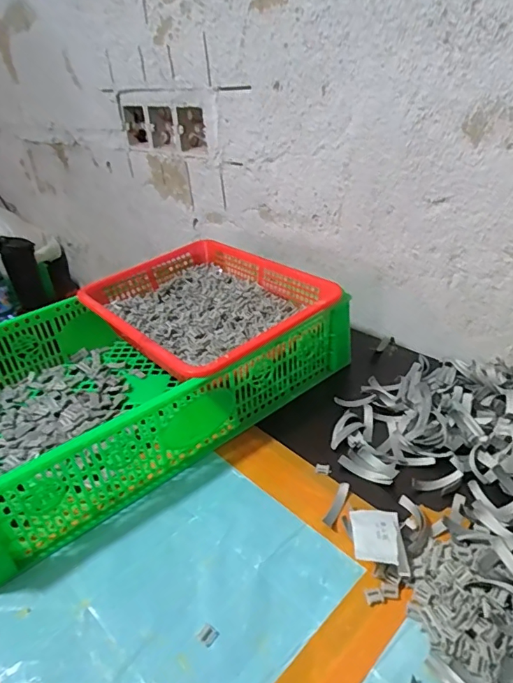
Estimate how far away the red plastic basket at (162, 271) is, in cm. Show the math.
Opposite edges: (78, 299), (342, 292)
True span: about 34.7 cm
Apparent span = sqrt((342 - 78)^2 + (299 - 292)^2) = 264 px
Focal length: about 490 px
Depth = focal length * true span / apparent span = 490 * 34.7 / 264 = 64.4 cm
